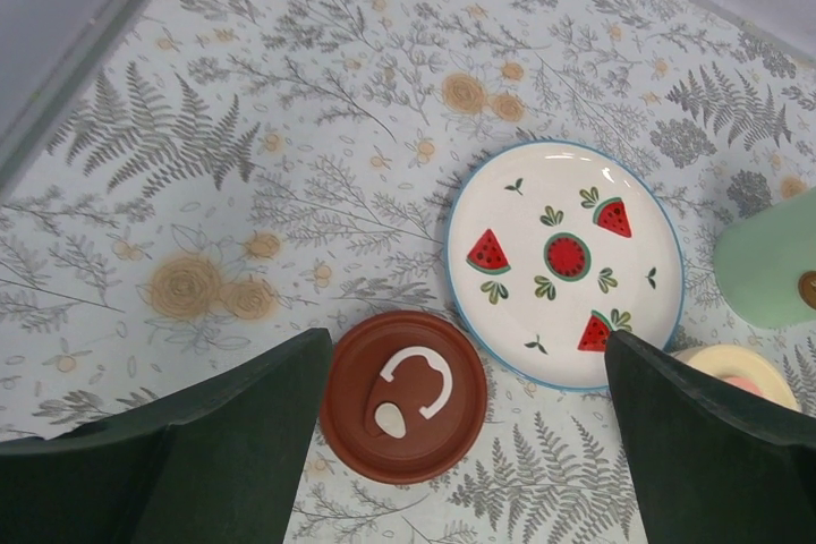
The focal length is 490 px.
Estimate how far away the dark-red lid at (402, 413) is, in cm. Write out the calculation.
Physical size ≈ 11.1 cm
Opposite edges: (386, 481), (426, 314)
Apparent size = √((426 − 386)² + (481 − 314)²) = 172 px
Depth = focal length × physical size ÷ apparent size = 490 × 11.1 ÷ 172 = 31.6 cm
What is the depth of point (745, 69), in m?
0.53
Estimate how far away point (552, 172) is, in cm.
40.9
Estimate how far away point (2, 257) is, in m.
0.30
